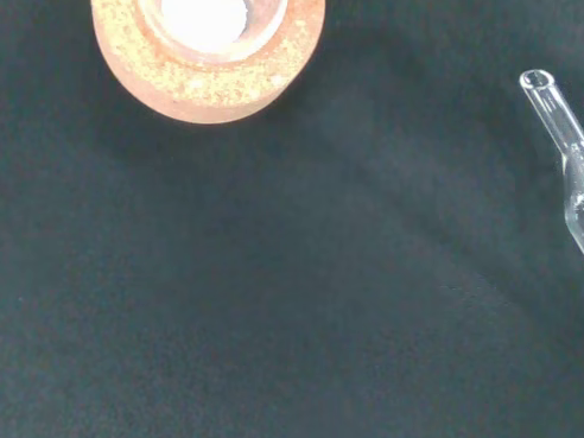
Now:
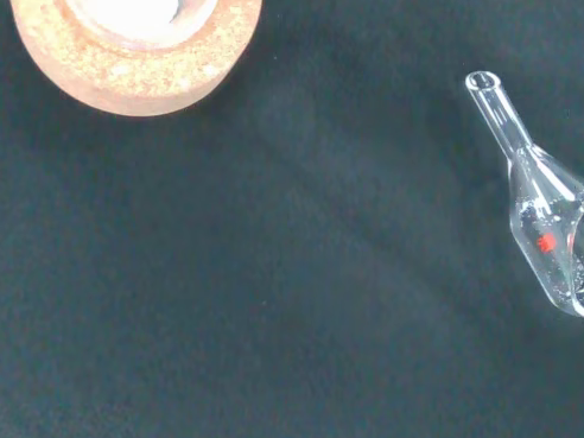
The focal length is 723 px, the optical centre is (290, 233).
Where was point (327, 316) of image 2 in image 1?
[388, 308]
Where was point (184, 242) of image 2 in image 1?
[254, 240]
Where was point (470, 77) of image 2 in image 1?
[524, 76]
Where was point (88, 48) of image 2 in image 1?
[167, 64]
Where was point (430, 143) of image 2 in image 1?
[485, 140]
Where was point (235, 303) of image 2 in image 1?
[302, 296]
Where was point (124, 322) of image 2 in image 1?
[200, 315]
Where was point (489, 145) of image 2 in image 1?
[544, 141]
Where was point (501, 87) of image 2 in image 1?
[555, 85]
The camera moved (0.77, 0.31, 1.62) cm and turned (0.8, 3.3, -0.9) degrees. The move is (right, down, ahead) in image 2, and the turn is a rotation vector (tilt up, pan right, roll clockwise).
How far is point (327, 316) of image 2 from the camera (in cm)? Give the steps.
Match in image 1: (388, 308)
Lens distortion: small
Without the rotation = (388, 308) rotated by (-0.8, -3.3, 0.9) degrees = (345, 319)
Shift in x = 345 - 327 = 18 px
Pixels from centre = 345 - 290 = 55 px
Depth = (focal length * move right - pixels from centre * move ahead) / shift = (723 * 0.77 - 55 * 1.62) / 18 = (556.71 - 89.1) / 18 = 467.61 / 18 = 26.0 cm
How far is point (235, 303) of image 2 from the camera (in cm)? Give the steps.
Match in image 1: (302, 296)
Lens distortion: small
Without the rotation = (302, 296) rotated by (-0.8, -3.3, 0.9) degrees = (259, 306)
Shift in x = 259 - 235 = 24 px
Pixels from centre = 259 - 290 = -31 px
Depth = (focal length * move right - pixels from centre * move ahead) / shift = (723 * 0.77 - (-31) * 1.62) / 24 = (556.71 - (-50.22)) / 24 = 606.93 / 24 = 25.3 cm
